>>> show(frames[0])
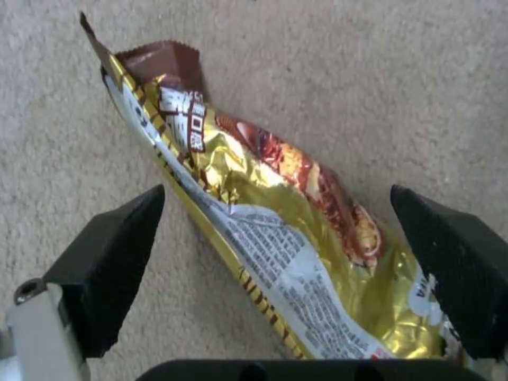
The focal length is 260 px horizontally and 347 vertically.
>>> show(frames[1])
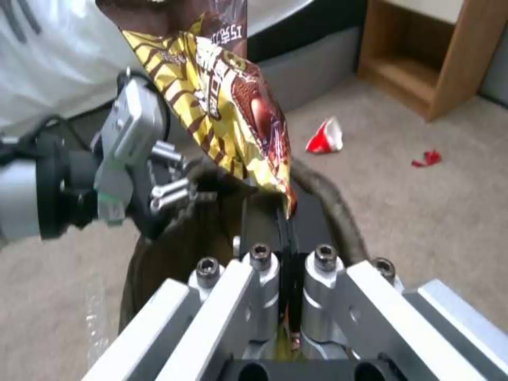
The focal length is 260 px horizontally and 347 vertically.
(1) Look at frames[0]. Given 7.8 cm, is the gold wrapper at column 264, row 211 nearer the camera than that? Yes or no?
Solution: no
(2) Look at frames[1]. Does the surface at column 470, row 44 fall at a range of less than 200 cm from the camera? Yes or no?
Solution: yes
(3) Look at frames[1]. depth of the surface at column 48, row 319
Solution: Close to 60 cm.
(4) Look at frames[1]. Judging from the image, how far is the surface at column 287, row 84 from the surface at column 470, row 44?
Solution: Around 66 cm.
